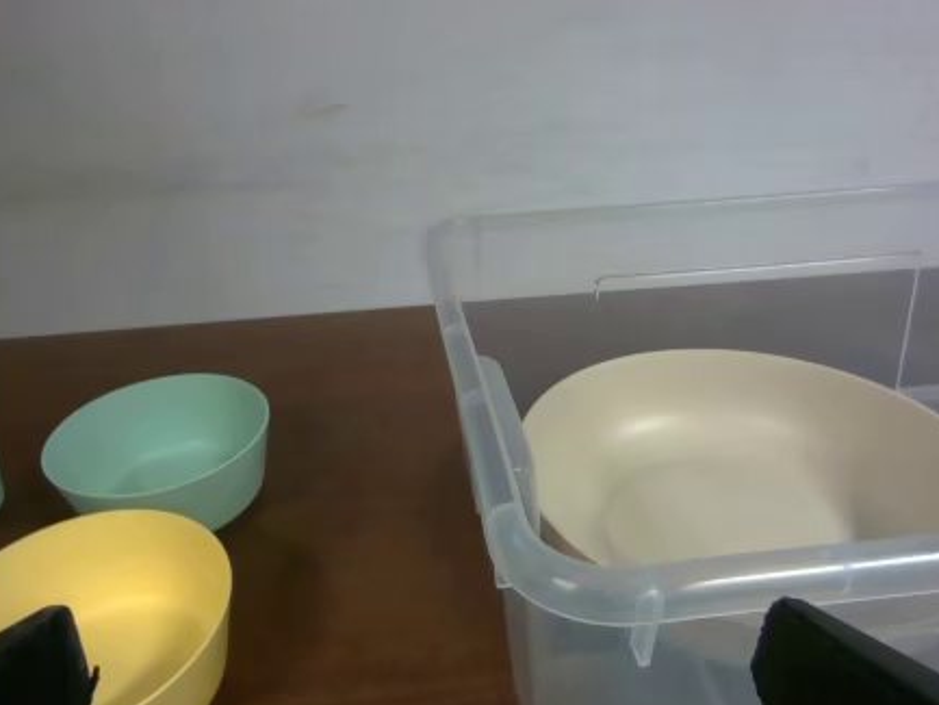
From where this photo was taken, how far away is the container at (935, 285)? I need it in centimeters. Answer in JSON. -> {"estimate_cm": 41.0}
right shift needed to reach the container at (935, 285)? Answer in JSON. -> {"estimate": true}
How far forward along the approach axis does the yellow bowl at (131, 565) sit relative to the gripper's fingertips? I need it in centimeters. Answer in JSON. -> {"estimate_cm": 17.9}
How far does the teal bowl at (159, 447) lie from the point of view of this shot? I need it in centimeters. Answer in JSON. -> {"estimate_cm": 42.4}
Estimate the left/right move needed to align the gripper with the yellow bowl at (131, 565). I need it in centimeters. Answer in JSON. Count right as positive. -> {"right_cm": -13.4}
